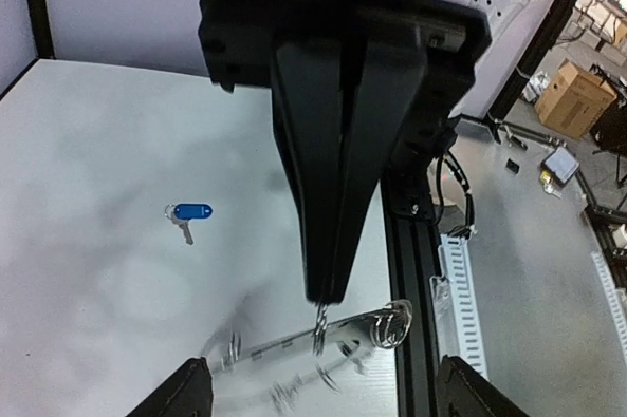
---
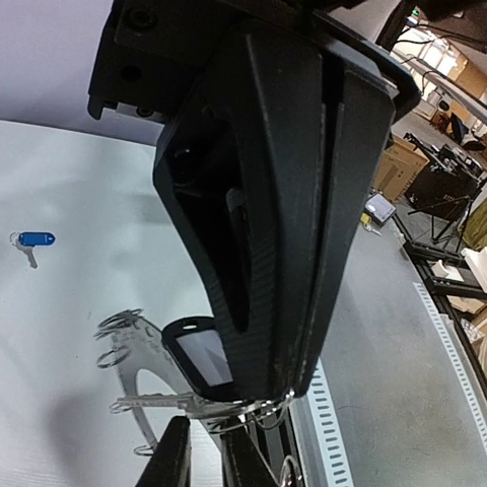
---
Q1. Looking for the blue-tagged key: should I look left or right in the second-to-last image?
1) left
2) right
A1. 1

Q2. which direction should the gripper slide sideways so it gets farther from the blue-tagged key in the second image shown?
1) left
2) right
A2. 2

